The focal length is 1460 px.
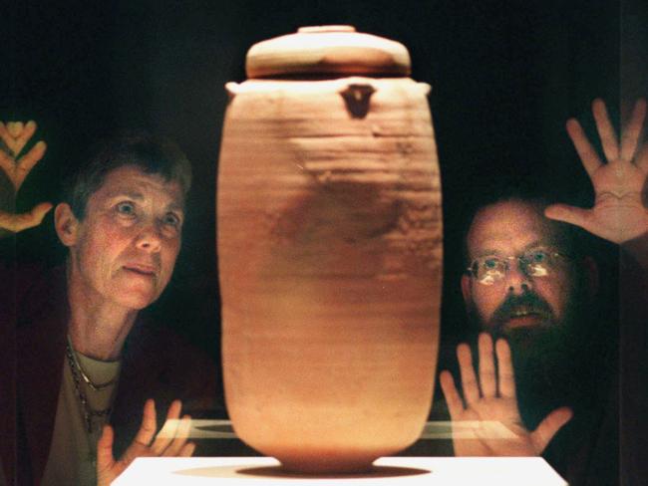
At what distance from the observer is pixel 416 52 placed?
299 centimetres

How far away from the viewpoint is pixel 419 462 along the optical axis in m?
2.85

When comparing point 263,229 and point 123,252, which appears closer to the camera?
point 263,229

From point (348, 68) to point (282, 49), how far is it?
0.12 m

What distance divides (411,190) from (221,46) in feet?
2.22

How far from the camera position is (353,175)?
8.20 ft

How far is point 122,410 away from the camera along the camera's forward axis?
10.2ft

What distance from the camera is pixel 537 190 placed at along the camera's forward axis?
10.1 feet

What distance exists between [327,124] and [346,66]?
0.41 feet

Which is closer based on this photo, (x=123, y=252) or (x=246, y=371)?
(x=246, y=371)

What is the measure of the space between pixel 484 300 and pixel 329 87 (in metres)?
0.76

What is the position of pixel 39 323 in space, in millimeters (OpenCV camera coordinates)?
(-612, 173, 3133)

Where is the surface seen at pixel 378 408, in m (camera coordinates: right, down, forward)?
(0.09, 0.29, 2.54)

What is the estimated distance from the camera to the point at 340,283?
249 centimetres

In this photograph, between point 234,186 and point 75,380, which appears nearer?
point 234,186

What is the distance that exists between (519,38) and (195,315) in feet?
2.91

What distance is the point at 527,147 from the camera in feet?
9.98

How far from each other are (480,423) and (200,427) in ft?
1.94

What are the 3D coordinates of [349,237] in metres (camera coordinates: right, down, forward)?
(0.04, -0.01, 2.49)

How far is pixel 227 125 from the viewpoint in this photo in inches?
103

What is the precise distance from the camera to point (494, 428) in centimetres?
310
